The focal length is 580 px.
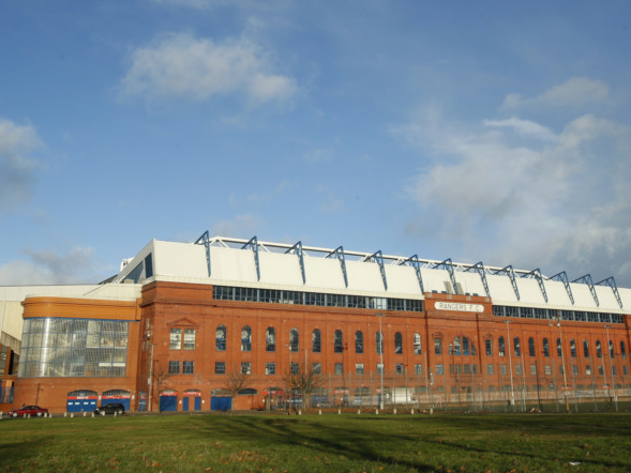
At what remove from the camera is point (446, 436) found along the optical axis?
27329 millimetres

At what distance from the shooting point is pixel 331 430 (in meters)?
32.1

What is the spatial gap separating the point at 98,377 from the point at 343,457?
206ft

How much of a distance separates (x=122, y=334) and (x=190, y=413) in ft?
62.6

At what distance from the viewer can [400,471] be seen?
16678mm

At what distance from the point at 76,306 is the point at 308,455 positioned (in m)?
63.2

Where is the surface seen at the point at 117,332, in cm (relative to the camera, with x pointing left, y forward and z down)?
(2663, 7787, 1291)

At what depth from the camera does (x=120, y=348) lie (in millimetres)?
77434

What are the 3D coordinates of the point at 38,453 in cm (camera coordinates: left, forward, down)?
(1071, 2233, 838)

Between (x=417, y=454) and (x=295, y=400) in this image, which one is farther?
(x=295, y=400)

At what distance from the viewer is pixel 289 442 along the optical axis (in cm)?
2553

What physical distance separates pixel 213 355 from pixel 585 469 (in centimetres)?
6534

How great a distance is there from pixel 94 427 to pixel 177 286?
4060 centimetres

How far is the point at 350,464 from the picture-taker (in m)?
18.2

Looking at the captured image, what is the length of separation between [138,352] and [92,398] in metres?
8.14

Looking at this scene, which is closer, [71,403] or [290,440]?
[290,440]

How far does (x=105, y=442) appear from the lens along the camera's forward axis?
26.4 meters

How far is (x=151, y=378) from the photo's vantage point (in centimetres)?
7266

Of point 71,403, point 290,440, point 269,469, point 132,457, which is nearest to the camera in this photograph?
point 269,469

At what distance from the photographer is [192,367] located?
7595cm

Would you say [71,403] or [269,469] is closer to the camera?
[269,469]

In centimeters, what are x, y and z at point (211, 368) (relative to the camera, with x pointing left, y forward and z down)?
(1381, 7703, 1759)

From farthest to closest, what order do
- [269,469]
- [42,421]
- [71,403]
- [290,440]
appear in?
[71,403] > [42,421] > [290,440] > [269,469]
